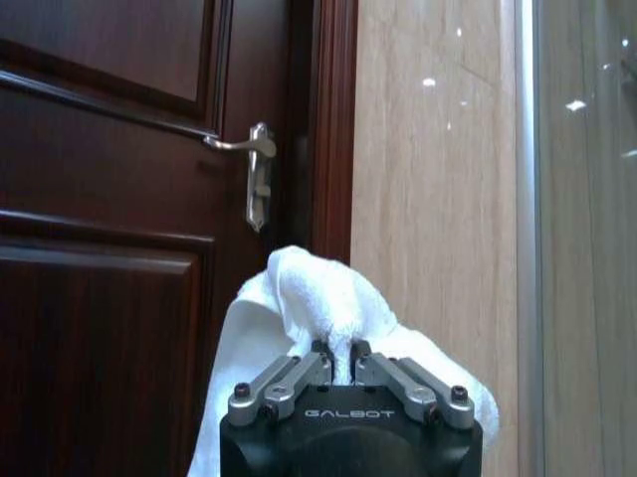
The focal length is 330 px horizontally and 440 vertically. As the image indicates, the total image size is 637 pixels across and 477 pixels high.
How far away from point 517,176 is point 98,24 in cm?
90.2

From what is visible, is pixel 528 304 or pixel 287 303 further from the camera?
pixel 528 304

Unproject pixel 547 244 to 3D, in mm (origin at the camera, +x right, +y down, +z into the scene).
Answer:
(598, 4, 842)

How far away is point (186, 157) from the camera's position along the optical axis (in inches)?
21.31

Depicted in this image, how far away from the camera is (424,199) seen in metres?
0.654

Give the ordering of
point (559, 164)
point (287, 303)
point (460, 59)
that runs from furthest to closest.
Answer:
point (559, 164), point (460, 59), point (287, 303)

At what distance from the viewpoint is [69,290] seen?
465 millimetres

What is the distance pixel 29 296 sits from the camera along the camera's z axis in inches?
17.44

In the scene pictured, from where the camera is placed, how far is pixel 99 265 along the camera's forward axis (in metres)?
0.482

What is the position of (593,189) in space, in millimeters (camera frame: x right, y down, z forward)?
(878, -129, 1027)

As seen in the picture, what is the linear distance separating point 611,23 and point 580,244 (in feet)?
2.173

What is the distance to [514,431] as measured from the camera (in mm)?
748

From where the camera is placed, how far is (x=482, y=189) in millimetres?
743

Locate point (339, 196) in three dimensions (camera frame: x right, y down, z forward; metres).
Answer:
(0.031, -0.058, 0.536)

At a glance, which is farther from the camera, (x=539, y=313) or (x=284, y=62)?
(x=539, y=313)

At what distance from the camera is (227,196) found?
57.8cm

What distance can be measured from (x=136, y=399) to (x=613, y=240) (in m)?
1.398

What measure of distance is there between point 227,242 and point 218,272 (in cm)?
4.2

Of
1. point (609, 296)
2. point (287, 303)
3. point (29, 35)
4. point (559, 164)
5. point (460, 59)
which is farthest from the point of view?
point (609, 296)

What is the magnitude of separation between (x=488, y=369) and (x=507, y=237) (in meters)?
0.243

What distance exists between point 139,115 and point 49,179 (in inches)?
5.50

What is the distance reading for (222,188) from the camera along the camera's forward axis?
0.573 m

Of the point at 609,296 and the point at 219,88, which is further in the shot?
the point at 609,296
